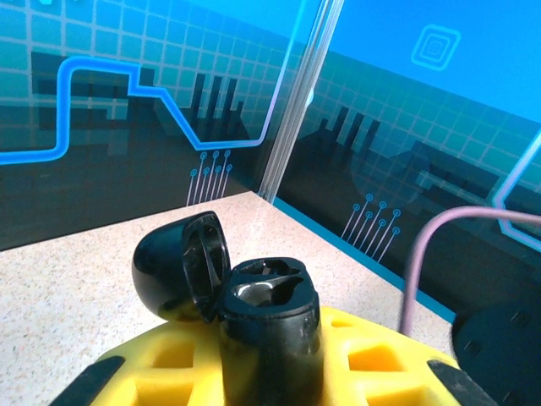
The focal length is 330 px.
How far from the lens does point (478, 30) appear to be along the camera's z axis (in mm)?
607

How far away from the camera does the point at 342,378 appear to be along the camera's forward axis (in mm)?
57

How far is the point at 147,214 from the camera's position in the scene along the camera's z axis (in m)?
0.679

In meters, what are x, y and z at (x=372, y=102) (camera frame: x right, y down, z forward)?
(0.234, -0.229, 0.754)

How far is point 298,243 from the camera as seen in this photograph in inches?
30.20

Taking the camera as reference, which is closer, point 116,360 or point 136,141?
point 116,360

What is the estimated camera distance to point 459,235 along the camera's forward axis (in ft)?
2.269

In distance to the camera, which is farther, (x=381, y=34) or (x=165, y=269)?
(x=381, y=34)

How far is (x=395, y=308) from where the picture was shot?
26.02 inches

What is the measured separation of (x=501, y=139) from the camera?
61.7 centimetres

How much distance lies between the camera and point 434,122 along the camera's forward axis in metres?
0.683

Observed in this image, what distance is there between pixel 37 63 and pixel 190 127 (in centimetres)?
27.8

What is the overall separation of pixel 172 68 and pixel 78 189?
256 millimetres

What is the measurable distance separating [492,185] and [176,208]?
0.655 meters

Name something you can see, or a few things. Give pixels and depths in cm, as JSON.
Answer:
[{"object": "black charging case", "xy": [270, 315], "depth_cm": 6.2}]

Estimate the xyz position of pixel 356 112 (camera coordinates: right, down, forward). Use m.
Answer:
(0.204, -0.213, 0.781)

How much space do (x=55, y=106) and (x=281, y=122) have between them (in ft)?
1.783
